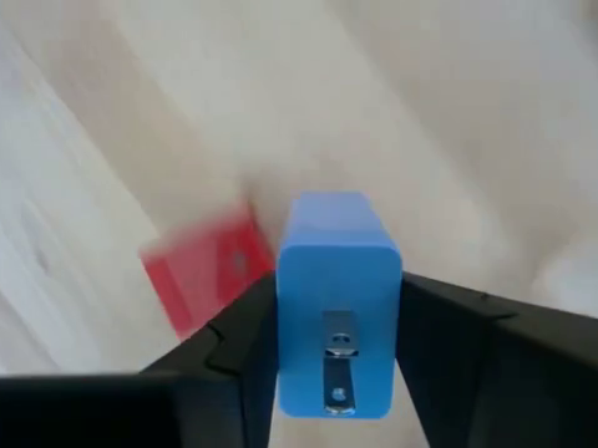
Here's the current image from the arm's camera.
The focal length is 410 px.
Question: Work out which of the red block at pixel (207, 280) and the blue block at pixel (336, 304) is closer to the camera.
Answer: The blue block.

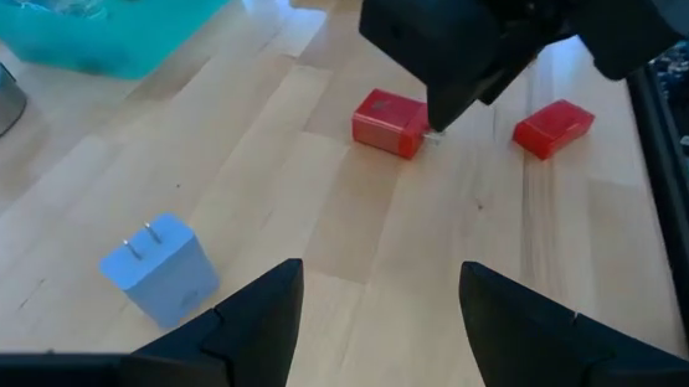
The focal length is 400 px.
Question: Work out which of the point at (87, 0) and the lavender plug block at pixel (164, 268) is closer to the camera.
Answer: The lavender plug block at pixel (164, 268).

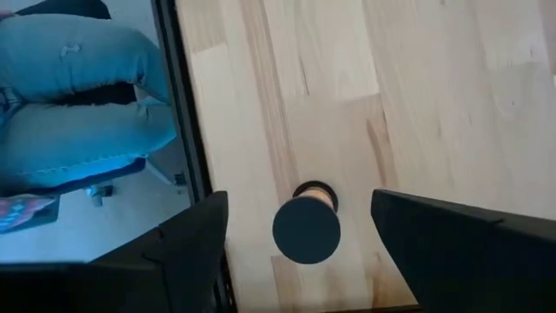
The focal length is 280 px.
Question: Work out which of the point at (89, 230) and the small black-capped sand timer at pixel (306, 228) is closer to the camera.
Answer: The small black-capped sand timer at pixel (306, 228).

